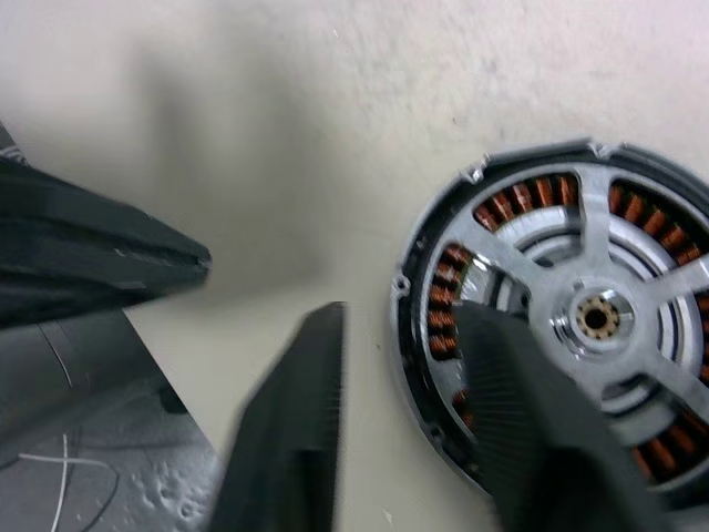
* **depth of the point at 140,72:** 5.9 in
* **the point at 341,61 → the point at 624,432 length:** 5.5 in
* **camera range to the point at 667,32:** 5.9 in
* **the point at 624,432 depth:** 4.2 in
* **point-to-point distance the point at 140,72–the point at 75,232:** 3.6 in
